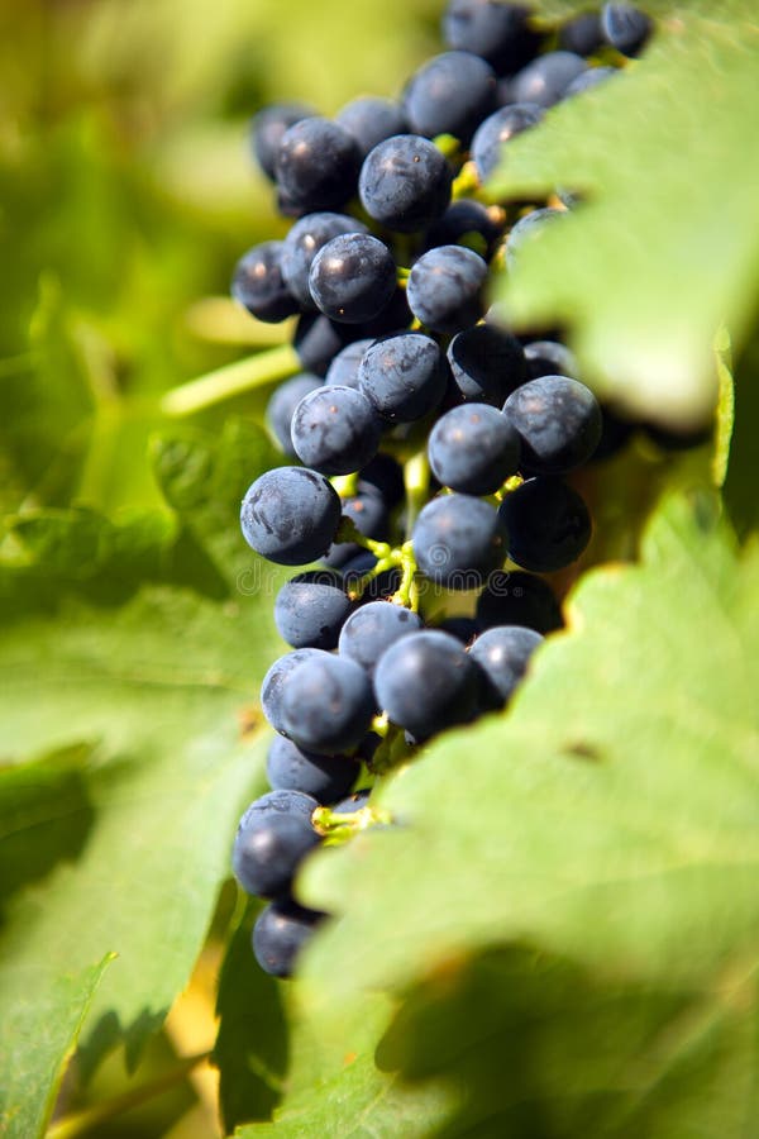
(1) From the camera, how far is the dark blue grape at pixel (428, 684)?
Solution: around 17.7 centimeters
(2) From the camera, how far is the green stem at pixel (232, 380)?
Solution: around 25.9 centimeters
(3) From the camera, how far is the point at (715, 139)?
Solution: around 17.0 centimeters
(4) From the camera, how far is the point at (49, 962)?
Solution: around 21.8 centimeters
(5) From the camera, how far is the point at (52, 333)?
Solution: around 27.4 centimeters
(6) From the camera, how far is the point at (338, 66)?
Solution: around 33.0 centimeters
